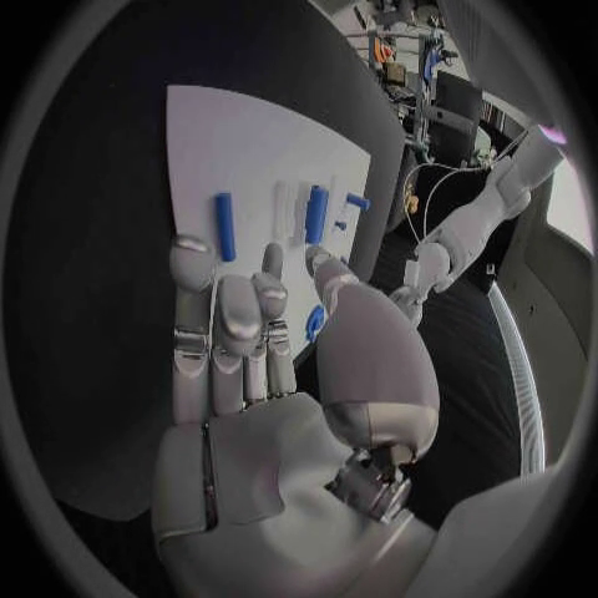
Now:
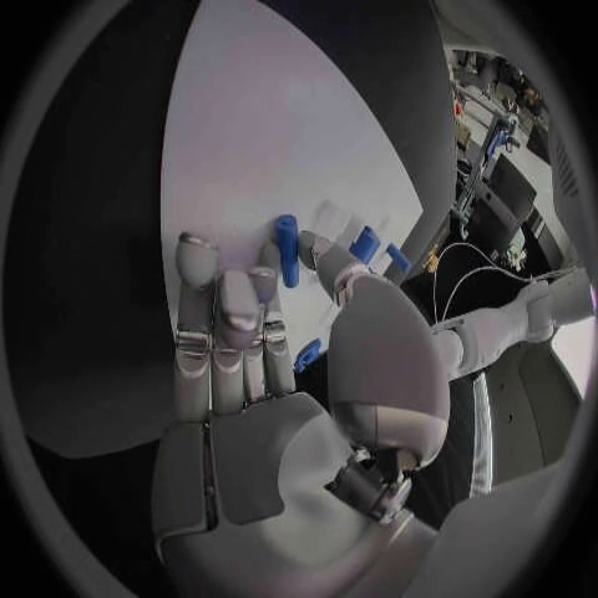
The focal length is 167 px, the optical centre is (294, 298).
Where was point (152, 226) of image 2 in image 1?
[170, 237]
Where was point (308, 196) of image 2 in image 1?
[263, 183]
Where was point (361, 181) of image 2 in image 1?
[299, 156]
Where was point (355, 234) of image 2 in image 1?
[307, 195]
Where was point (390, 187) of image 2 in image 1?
[326, 150]
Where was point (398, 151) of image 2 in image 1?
[321, 121]
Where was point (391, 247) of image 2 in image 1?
[351, 196]
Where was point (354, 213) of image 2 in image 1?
[301, 180]
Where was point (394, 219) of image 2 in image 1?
[342, 173]
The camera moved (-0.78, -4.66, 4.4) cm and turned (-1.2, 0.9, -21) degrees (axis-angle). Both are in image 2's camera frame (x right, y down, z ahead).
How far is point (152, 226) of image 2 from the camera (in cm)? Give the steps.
In image 1: (170, 237)
Lens distortion: too large to triangulate
Depth ≈ 6.7 cm
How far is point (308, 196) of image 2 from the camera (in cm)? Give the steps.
In image 1: (263, 183)
Lens distortion: too large to triangulate
Depth ≈ 11.3 cm
